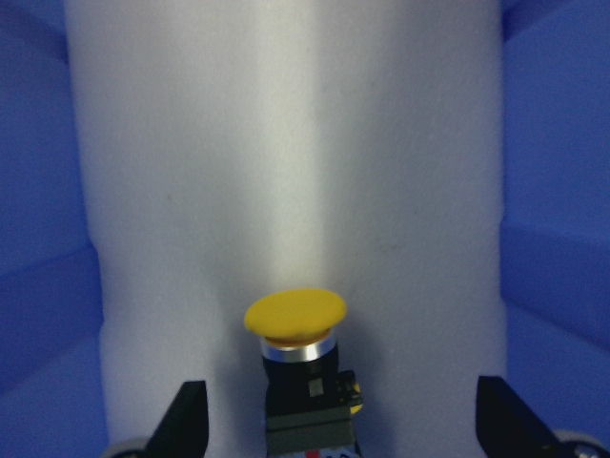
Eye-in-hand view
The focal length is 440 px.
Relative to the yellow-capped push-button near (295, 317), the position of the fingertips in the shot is lower.
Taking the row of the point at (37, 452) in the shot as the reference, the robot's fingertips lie above it.
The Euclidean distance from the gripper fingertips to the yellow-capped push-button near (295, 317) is 3 cm.
